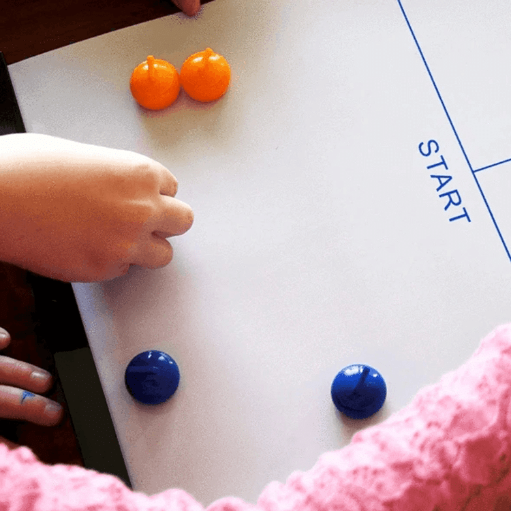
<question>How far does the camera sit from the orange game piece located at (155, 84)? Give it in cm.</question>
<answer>about 46.3 cm</answer>
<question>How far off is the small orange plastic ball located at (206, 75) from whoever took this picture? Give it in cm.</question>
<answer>about 46.4 cm</answer>
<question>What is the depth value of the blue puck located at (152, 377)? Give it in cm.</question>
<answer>about 42.7 cm</answer>
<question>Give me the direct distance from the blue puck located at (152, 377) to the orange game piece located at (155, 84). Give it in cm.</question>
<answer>about 14.9 cm</answer>
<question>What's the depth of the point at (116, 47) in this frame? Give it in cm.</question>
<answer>about 48.2 cm</answer>
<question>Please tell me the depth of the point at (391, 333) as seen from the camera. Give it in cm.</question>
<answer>about 44.1 cm</answer>
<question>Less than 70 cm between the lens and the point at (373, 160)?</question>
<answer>yep</answer>
